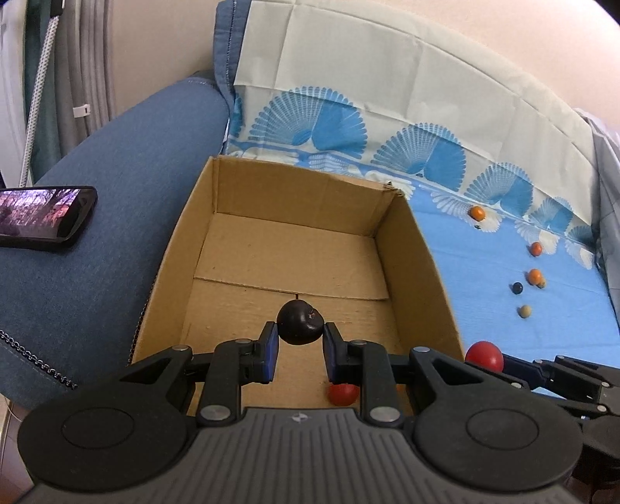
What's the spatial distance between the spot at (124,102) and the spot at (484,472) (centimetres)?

Around 111.4 cm.

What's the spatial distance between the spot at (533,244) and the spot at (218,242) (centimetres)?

Around 79.7 cm.

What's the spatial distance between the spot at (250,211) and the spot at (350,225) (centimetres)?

Around 16.0 cm.

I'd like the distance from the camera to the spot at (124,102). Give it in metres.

Roughly 0.738 m.

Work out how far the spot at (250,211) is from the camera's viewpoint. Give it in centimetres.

The spot at (250,211) sits about 43.7 cm away.

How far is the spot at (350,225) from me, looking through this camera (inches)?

It's 18.1 in away.

